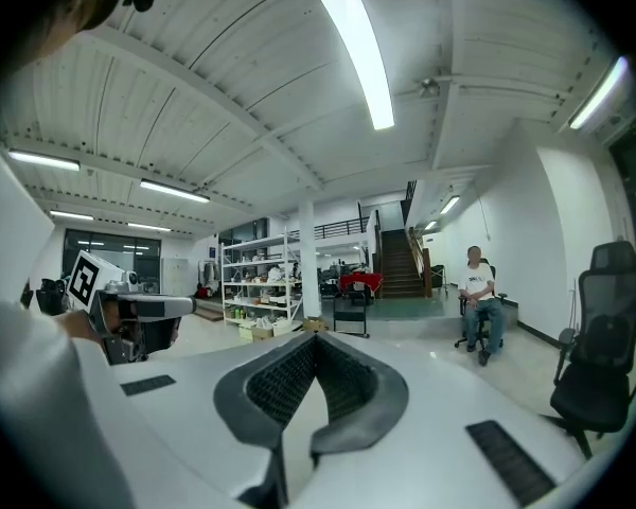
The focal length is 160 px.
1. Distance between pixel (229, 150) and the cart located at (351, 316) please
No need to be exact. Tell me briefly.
approx 3.0 m
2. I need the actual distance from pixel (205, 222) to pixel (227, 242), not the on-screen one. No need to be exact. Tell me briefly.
Around 1.6 m.
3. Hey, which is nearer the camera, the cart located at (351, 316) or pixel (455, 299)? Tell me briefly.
The cart located at (351, 316) is the nearer one.
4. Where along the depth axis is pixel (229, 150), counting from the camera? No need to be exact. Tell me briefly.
1.9 m, roughly.
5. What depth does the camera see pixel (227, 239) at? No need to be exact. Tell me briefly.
Roughly 6.0 m.
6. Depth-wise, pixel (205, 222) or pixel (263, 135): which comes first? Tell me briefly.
The nearer one is pixel (263, 135).
